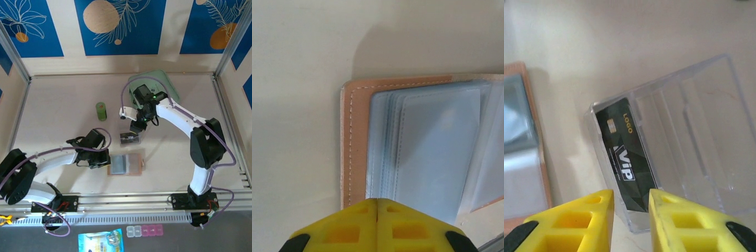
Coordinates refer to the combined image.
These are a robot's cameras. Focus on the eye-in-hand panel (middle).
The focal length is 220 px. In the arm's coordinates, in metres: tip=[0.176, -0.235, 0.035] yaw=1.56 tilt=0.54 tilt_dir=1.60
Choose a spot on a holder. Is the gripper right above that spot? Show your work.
Holder: at (358, 140)
Where the gripper would land: (364, 193)
Gap right in the image ≈ -0.001 m
Gap up in the image ≈ 0.028 m
Image right, in the arm's axes = (cos(yaw), sin(yaw)) = (cos(1.56), sin(1.56)) = (0.011, 1.000)
Image up, in the arm's axes = (-sin(yaw), cos(yaw)) = (-1.000, 0.011)
Move = gap right × image right + gap up × image up = -0.001 × (0.011, 1.000) + 0.028 × (-1.000, 0.011) = (-0.028, -0.001) m
New position = tip + move = (0.176, -0.235) + (-0.028, -0.001) = (0.148, -0.236) m
Distance to move = √((-0.028)² + (-0.001)²) = 0.028 m
Lined up (within 0.02 m)? 0.028 ≥ 0.02, so no
